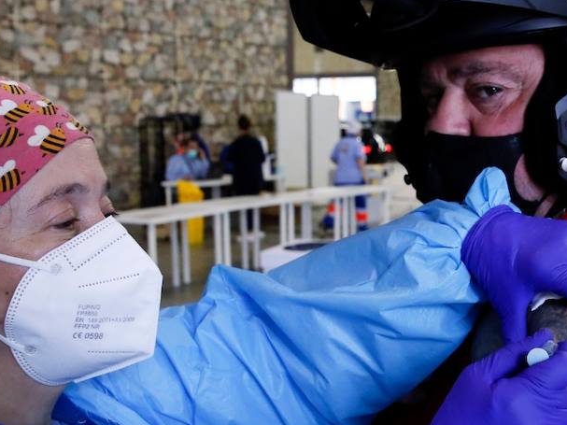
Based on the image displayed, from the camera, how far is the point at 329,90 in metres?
17.1

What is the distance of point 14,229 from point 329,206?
417 inches

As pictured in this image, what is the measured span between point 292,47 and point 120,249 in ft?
42.8

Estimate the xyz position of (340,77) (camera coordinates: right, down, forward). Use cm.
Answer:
(117, -270, 1694)

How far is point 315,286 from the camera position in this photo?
117 cm

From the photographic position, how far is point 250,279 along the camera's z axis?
123 cm

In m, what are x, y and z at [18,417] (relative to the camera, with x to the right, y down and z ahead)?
(-0.35, 0.27, 1.18)

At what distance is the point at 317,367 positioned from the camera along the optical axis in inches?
44.4

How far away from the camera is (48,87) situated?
34.3ft

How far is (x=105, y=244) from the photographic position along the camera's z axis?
4.06 feet

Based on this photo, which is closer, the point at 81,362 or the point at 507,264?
the point at 507,264

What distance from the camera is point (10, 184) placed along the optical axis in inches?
44.1

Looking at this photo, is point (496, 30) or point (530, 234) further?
point (496, 30)

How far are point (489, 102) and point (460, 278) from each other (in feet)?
1.19

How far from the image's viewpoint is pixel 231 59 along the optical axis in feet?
42.0

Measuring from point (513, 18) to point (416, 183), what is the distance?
0.34 metres

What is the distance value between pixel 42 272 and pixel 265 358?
1.04ft

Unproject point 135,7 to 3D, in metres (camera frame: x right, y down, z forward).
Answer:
(-1.86, -2.64, 11.41)

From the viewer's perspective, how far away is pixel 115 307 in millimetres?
1226

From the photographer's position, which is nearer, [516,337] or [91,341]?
[516,337]

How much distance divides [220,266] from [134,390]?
22cm
